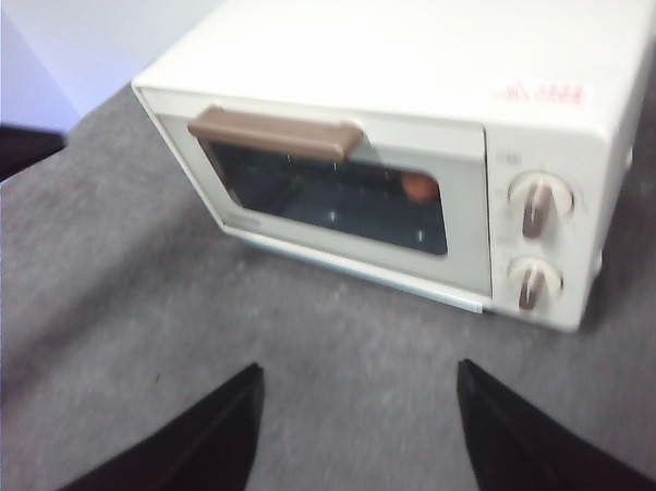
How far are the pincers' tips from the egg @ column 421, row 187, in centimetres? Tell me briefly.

It's 25.8 centimeters.

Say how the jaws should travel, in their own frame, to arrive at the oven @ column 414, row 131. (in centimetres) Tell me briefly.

Head 3.4 centimeters to the right, 3.7 centimeters up and 20.0 centimeters forward.

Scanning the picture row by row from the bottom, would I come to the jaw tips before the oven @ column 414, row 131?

Yes.

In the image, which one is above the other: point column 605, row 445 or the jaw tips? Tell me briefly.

In the image, the jaw tips are above point column 605, row 445.

